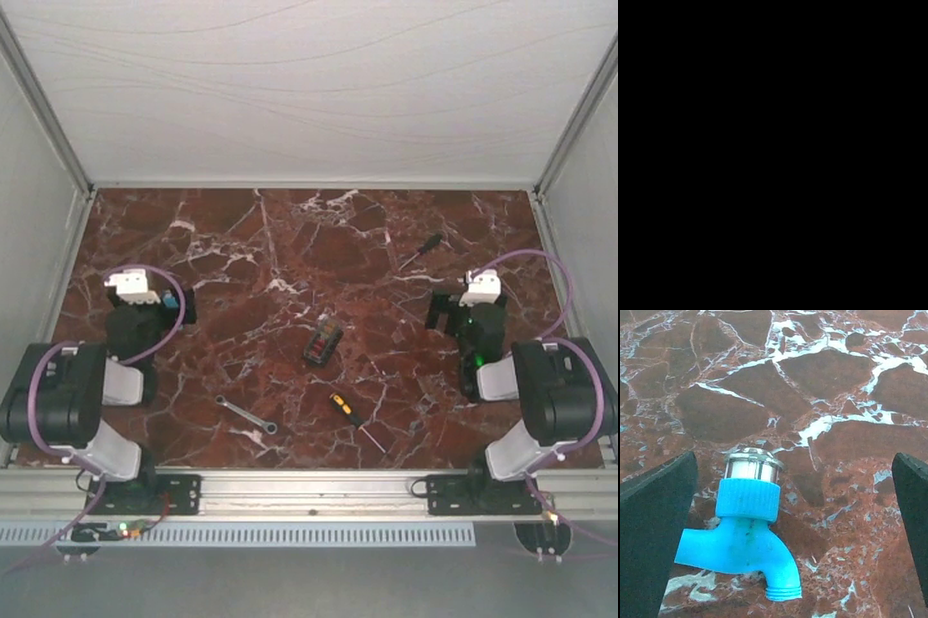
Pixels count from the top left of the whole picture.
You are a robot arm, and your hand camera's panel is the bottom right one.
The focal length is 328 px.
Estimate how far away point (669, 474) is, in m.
0.122
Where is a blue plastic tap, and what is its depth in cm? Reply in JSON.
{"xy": [742, 527], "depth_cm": 18.3}
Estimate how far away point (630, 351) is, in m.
0.272
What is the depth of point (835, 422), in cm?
26.5
